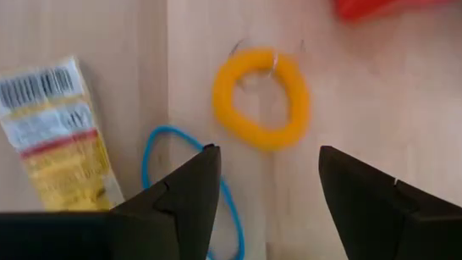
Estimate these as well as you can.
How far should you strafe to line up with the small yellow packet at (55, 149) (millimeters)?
Should be 84 mm left.
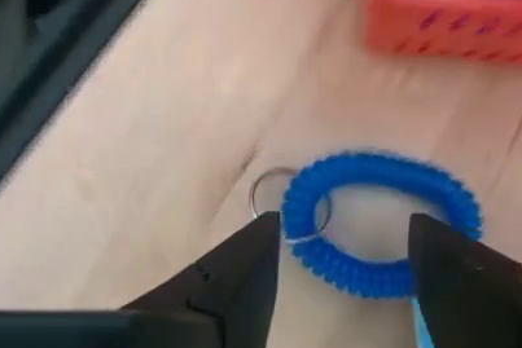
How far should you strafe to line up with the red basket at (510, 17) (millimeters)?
Should be 34 mm right.
